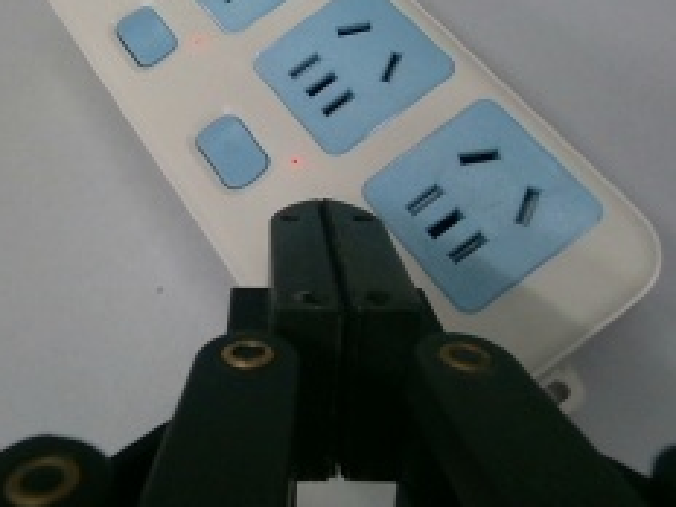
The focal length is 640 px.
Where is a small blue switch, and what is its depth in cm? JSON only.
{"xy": [231, 152], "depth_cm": 14.2}
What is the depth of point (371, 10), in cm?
14.6
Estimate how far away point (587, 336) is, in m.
0.114
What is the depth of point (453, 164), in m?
0.129
